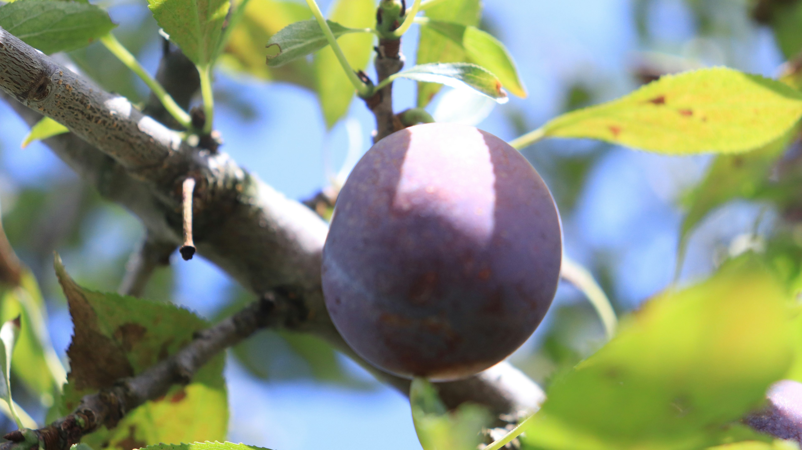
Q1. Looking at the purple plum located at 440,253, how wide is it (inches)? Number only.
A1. 1.5

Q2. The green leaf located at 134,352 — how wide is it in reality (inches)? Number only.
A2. 1.3

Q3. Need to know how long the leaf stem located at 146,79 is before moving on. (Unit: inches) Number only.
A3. 1.0

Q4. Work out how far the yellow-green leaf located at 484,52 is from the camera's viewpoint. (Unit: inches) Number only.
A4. 5.9

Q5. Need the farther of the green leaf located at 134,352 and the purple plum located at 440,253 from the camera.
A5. green leaf

